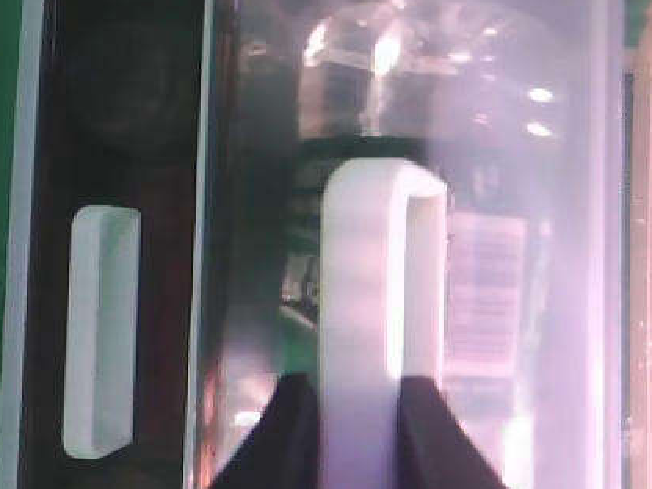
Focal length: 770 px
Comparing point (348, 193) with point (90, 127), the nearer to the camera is point (348, 193).
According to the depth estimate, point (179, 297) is 32.8 cm from the camera.
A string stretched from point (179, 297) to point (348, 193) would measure 23.1 cm.
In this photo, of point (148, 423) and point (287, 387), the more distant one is point (148, 423).
